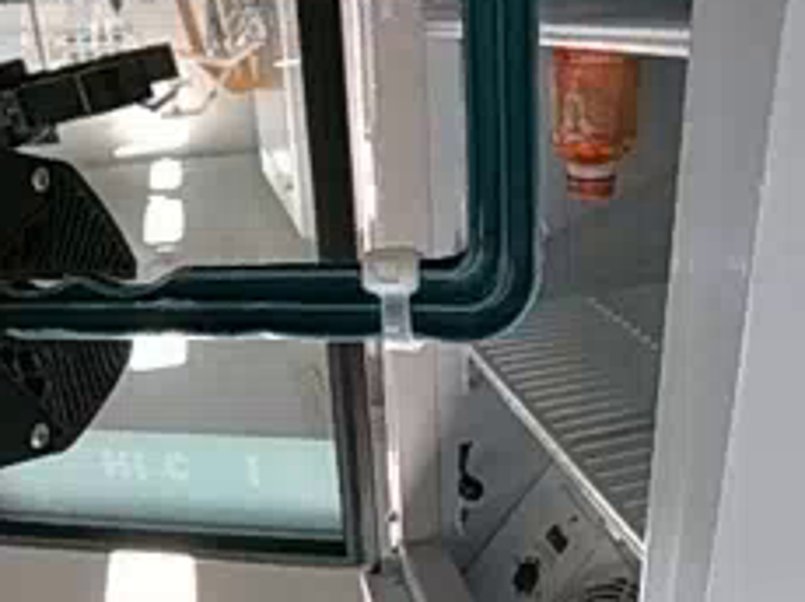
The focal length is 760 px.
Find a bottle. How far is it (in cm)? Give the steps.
Pixel: (596, 75)
Edge pixels: (554, 126), (635, 126)
Apparent span = 635 - 554 = 81 px
Physical span: about 5.9 cm
Depth = focal length * physical span / apparent span = 760 * 5.9 / 81 = 55.4 cm
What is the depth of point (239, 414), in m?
0.891
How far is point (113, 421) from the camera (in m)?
0.925
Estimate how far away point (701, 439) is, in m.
0.273
